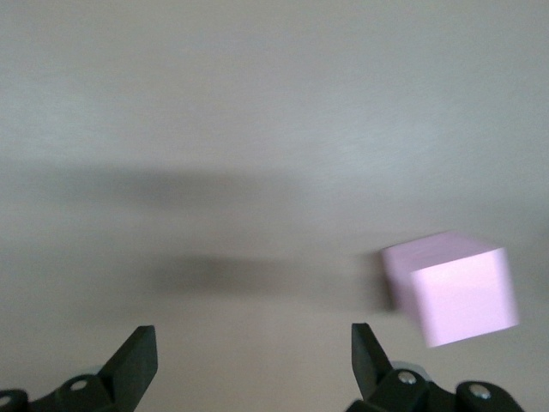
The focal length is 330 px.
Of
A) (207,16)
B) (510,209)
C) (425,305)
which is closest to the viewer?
(425,305)

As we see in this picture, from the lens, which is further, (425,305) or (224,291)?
(224,291)

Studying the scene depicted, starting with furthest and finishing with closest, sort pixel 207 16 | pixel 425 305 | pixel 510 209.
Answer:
1. pixel 510 209
2. pixel 207 16
3. pixel 425 305

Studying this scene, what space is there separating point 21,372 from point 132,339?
0.867 feet

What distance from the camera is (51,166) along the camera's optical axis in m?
0.28

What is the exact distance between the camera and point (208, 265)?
0.29 metres

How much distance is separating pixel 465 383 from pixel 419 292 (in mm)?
149

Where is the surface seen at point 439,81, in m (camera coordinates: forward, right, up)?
(0.274, 0.136, 0.105)

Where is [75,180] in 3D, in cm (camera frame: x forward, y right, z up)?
(28.1, -17.2, 2.3)

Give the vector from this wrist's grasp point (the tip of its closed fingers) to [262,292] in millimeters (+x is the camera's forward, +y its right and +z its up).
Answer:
(132, -2, -16)

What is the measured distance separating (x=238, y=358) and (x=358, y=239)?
154mm

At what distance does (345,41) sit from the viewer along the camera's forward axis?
27.0 centimetres

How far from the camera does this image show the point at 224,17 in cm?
26.7

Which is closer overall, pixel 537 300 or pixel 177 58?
pixel 177 58

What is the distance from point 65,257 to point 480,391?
1.026 ft

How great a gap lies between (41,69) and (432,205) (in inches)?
13.71

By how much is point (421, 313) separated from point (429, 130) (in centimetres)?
15.0

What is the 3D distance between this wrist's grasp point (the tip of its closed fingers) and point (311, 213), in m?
0.14

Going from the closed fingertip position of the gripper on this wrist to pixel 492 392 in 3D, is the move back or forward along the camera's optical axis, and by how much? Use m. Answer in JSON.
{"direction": "back", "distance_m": 0.071}

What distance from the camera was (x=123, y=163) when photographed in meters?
0.28

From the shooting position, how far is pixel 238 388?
0.31 metres

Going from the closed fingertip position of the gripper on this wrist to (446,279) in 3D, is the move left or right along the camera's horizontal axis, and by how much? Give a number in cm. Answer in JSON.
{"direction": "right", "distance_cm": 13.2}

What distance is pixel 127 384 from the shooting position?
0.393 feet

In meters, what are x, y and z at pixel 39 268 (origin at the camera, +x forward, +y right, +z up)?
(0.290, -0.209, -0.054)

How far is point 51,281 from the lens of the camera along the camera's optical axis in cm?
29.2

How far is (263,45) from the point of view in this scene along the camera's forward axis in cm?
27.0
